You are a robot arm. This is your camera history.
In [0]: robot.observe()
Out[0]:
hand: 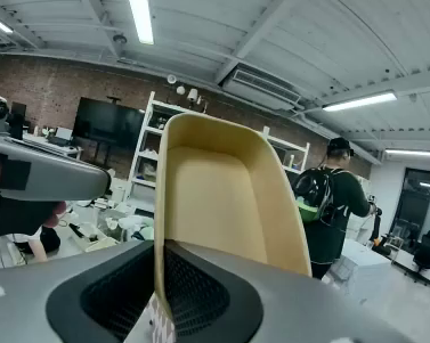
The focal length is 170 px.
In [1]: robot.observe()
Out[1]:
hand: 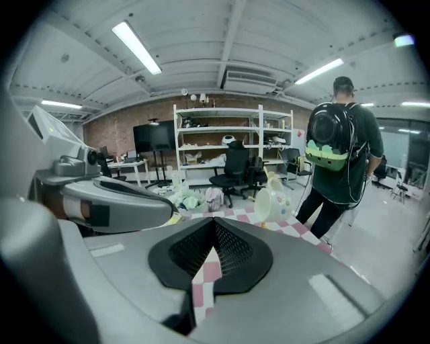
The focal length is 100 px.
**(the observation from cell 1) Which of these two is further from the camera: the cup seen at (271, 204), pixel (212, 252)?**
Pixel (212, 252) is further.

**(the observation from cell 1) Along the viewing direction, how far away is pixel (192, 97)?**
Somewhere near 190 centimetres.

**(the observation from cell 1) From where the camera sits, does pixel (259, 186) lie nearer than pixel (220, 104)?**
yes

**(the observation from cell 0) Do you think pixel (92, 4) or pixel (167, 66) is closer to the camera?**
That would be pixel (92, 4).

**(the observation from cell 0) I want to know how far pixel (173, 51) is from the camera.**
The depth is 245 centimetres.

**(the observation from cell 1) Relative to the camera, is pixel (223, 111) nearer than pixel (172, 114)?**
yes

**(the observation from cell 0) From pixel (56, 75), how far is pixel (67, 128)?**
Best guess: 122 centimetres.

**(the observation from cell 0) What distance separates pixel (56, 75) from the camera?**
Approximately 218 centimetres.

